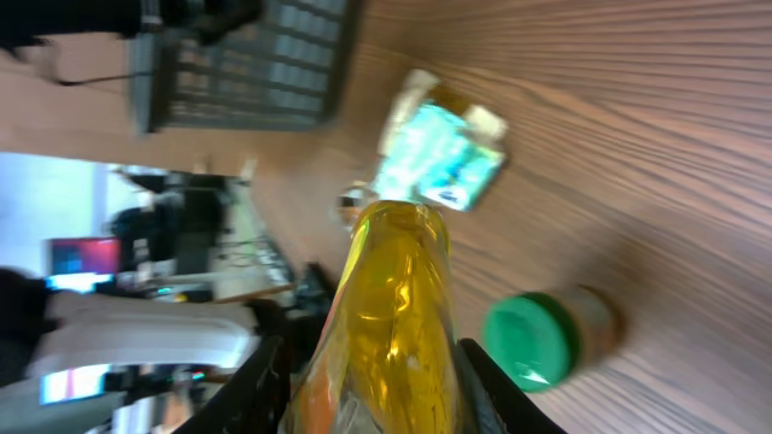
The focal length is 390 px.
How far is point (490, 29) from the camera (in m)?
0.397
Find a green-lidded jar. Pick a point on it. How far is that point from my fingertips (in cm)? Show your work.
Where the fingertips would meet: at (381, 358), depth ≈ 9.5 cm
Green-lidded jar: at (548, 329), depth ≈ 25.1 cm
Forward = object depth - fingertip depth = 25.1 - 9.5 = 15.6 cm
Right of the fingertips ≈ 10.7 cm
Down from the fingertips ≈ 3.9 cm
Straight-line distance = √(forward² + right² + down²) = √(15.6² + 10.7² + 3.9²) = 19.3 cm
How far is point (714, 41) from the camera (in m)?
0.253
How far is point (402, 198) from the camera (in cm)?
41.8
